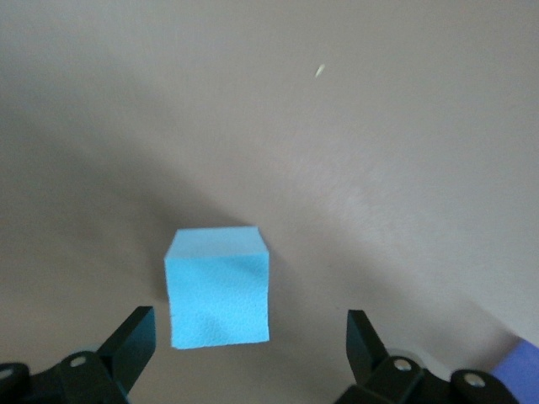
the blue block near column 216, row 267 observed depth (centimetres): 18.4
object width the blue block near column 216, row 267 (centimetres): 5.7
